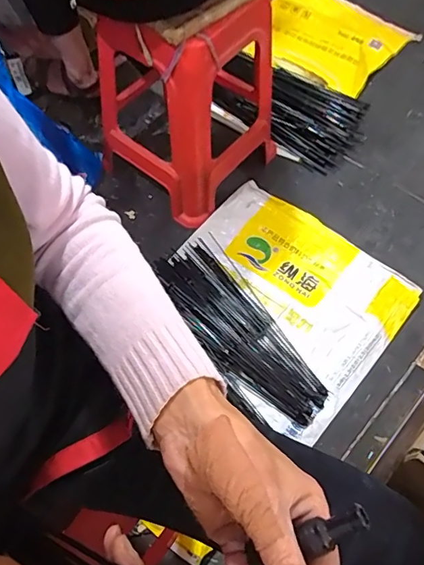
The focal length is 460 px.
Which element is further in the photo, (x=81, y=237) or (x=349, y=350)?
(x=349, y=350)

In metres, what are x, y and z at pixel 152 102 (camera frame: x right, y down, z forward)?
(-0.188, -0.555, 1.520)

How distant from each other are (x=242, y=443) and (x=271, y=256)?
1.010m

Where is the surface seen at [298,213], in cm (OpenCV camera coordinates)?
(22.8, -17.8, 128.6)

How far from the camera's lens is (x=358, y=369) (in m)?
1.076

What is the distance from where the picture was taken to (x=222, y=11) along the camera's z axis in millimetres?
962

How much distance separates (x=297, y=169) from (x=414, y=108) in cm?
43.8

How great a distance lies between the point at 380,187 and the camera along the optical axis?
4.484 ft

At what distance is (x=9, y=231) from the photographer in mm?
229

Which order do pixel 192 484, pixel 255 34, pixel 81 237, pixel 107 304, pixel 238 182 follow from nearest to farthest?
pixel 192 484 < pixel 107 304 < pixel 81 237 < pixel 255 34 < pixel 238 182

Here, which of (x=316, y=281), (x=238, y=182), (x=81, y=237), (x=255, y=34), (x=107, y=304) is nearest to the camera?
(x=107, y=304)

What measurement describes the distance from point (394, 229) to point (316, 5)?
886mm

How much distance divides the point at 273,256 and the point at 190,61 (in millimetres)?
495

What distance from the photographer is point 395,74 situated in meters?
1.579

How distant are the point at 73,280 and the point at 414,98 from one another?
148.8 cm

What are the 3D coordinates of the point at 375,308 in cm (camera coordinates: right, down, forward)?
(39.2, 6.7, 114.0)

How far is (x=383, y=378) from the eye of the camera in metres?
1.068

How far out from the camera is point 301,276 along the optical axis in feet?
3.953

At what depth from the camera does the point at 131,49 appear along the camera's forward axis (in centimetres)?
102.4

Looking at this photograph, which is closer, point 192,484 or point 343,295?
point 192,484

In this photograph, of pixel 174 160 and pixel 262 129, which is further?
pixel 262 129

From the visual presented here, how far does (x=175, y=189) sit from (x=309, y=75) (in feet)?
2.125

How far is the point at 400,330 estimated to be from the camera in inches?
44.24
